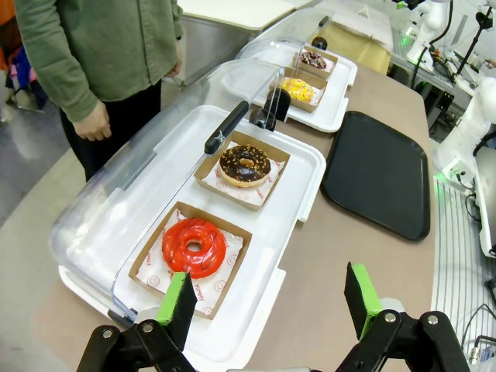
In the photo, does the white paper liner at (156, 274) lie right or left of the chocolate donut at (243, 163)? left
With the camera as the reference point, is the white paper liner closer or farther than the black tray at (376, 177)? closer
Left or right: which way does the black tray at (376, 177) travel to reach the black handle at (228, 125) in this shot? left
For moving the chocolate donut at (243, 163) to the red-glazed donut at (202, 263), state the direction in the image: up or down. down
